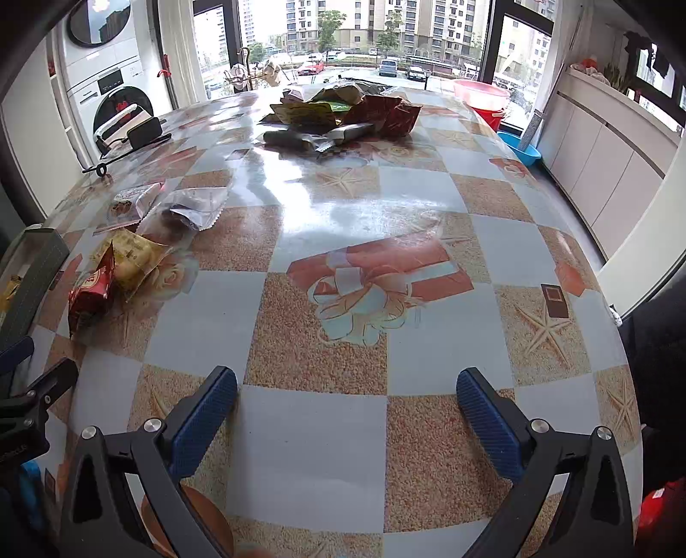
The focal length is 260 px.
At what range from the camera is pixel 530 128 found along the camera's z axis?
1.201m

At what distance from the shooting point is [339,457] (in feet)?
0.310

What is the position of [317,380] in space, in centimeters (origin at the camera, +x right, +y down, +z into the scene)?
(-1.3, 3.9, 11.3)

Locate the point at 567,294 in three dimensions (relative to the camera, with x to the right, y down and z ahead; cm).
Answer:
(15.4, 0.0, 13.6)

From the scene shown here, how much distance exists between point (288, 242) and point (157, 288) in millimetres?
93

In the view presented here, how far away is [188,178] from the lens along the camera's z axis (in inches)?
8.51

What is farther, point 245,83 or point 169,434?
point 245,83

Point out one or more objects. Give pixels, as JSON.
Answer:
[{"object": "red bag", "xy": [92, 292]}]

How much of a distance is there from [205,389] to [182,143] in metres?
0.366

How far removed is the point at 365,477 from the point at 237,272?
0.127m

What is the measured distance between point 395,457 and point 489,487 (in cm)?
4.9

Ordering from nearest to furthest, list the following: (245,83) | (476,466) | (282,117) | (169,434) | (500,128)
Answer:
(169,434) → (476,466) → (282,117) → (245,83) → (500,128)

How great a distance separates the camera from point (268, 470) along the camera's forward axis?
9.0 cm

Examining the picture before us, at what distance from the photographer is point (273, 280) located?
0.469ft

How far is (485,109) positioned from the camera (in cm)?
111.5

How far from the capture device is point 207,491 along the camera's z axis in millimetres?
81

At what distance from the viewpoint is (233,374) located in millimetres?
109

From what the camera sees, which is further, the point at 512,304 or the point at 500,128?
the point at 500,128
